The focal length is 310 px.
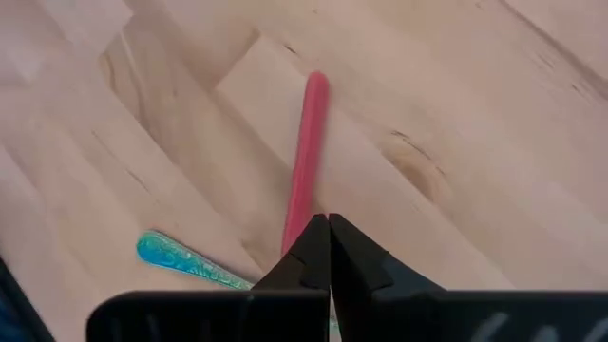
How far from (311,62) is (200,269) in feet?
0.437

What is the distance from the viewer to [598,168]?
0.134m

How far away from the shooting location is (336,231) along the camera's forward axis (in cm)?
8.8

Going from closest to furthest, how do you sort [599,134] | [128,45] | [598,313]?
[598,313] → [599,134] → [128,45]

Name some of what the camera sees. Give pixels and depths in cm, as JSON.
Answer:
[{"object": "iridescent teal utensil", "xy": [191, 261], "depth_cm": 18.0}, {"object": "red-handled utensil", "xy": [304, 157], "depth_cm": 16.2}]

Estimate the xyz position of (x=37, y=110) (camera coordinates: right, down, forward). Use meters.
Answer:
(-0.186, -0.044, 0.215)

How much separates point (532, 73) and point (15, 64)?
325mm

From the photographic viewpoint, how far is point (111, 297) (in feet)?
0.649

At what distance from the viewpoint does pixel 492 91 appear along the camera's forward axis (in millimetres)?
145

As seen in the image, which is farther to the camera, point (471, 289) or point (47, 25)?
point (47, 25)

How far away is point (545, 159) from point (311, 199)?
0.363 ft

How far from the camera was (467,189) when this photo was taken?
5.76 inches

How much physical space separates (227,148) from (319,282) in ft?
0.431

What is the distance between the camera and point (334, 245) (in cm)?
8.2

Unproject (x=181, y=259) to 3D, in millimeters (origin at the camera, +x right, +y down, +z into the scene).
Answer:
(-71, 51, 182)

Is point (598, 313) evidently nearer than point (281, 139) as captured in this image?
Yes

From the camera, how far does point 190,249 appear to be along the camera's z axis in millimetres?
183

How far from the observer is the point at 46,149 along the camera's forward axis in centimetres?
21.2
